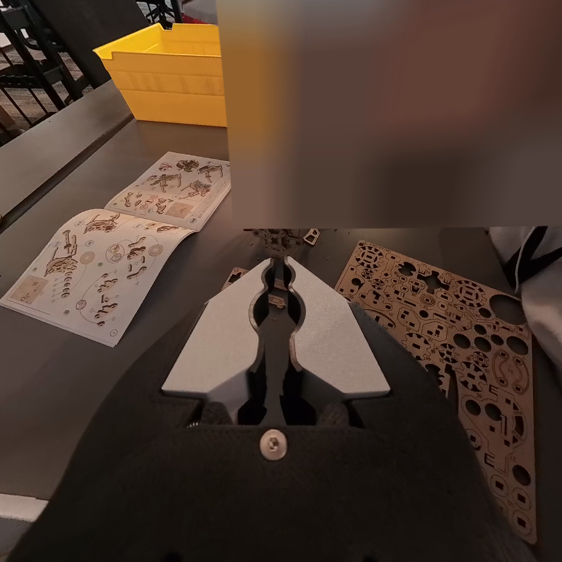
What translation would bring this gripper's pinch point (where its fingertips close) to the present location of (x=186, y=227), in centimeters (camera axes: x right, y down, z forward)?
(-11.4, -5.0, 13.3)

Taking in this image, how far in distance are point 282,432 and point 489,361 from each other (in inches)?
8.68

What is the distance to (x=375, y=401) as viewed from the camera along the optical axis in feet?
0.204

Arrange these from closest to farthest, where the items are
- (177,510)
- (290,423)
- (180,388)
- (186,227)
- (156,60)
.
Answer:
(177,510)
(180,388)
(290,423)
(186,227)
(156,60)

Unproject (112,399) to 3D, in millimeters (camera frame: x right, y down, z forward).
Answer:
(-45, 32, 63)

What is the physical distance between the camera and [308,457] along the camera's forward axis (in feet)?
0.158

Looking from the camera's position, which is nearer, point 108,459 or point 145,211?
point 108,459

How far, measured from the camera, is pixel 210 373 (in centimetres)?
6.9

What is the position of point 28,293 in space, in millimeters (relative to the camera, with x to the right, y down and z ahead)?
(-249, 12, 233)

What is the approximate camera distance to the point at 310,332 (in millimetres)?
83

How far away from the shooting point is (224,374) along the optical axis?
0.225 feet

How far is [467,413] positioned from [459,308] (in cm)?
9.0

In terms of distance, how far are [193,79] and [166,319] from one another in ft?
1.297

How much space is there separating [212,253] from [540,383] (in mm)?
310

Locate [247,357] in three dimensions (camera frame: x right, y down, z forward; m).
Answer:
(-0.010, 0.024, 0.074)

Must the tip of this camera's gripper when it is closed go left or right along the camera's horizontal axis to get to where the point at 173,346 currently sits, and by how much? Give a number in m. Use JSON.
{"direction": "left", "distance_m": 0.035}

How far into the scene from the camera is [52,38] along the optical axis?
1.847 metres

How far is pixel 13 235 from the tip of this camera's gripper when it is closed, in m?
0.351

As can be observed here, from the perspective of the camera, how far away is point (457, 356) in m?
0.193

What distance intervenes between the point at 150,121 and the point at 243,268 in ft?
1.387

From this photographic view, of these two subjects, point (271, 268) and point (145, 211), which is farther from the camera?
point (145, 211)

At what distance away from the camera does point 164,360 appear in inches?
2.89

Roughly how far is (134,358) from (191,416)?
6.89 inches

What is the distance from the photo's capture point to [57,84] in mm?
2452

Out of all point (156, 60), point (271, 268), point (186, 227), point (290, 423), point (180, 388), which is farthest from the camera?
point (156, 60)

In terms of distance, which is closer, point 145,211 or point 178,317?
point 178,317

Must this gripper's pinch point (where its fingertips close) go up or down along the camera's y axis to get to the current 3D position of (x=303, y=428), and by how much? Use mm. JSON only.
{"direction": "down", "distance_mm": 47}
